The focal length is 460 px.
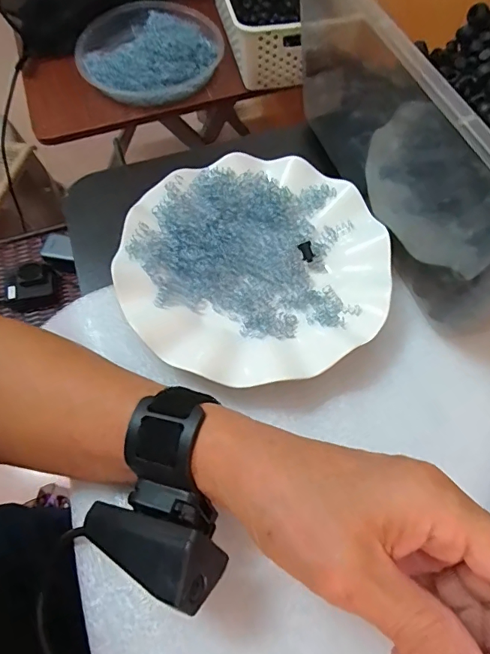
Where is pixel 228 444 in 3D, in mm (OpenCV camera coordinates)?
(-7, 53, 210)

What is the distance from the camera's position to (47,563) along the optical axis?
0.405 meters

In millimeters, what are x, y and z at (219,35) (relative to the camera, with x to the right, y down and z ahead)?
(-43, -489, 750)

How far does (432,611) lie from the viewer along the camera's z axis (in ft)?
0.532

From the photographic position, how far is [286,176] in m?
0.348

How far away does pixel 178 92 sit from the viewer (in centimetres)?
72.9

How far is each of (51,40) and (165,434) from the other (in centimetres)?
82.6

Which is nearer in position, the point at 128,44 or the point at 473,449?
the point at 473,449

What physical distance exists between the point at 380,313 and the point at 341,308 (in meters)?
0.025

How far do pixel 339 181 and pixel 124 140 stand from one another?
0.558 m

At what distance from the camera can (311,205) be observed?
341mm

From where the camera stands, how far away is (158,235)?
32.6 centimetres

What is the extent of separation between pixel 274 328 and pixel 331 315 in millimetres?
38

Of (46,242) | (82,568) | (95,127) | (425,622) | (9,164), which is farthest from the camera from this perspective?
(9,164)

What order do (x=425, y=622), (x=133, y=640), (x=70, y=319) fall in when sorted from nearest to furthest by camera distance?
(x=425, y=622) → (x=133, y=640) → (x=70, y=319)

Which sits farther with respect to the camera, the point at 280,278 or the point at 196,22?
the point at 196,22

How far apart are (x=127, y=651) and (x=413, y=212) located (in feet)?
1.052

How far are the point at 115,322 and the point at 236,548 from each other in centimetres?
16.3

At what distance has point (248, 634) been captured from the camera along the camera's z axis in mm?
237

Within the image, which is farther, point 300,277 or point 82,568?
point 300,277

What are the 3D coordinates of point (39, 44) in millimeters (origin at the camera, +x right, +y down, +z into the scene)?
(-350, -481, 774)

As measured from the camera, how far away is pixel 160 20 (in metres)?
0.766

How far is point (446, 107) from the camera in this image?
0.190 metres
